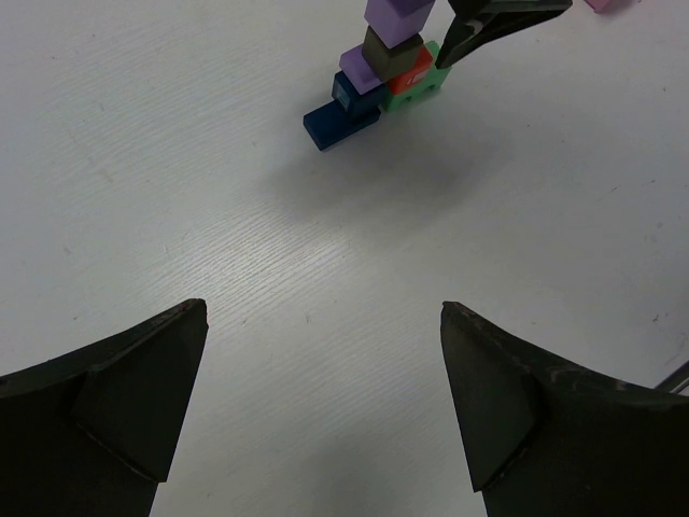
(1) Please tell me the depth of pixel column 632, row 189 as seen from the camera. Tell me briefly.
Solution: Somewhere near 38.5 centimetres.
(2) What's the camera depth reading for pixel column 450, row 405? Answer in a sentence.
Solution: I'd say 33.1 centimetres.
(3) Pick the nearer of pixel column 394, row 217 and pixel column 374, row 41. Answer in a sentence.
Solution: That would be pixel column 374, row 41.
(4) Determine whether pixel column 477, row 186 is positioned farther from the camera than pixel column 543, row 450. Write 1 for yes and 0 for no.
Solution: 1
